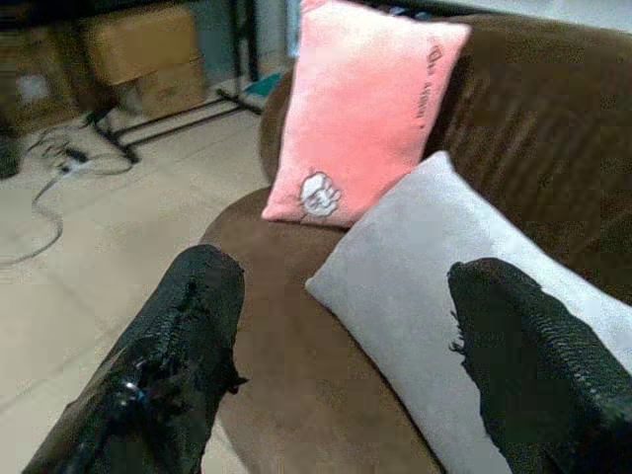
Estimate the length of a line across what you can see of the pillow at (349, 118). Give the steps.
Real size ≈ 23.9 cm
Opposite edges: (290, 107), (428, 133)
Size in pixels = √((428 - 290)² + (133 - 107)²) = 140 px
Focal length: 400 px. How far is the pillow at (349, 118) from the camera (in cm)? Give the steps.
Depth = focal length · real size / size in pixels = 400 · 23.9 / 140 = 68.3 cm
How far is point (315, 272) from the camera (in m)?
0.64
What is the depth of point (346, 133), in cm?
65.1
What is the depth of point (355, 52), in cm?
61.8
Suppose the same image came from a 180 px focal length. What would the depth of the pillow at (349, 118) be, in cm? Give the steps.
Depth = focal length · real size / size in pixels = 180 · 23.9 / 140 = 30.7 cm
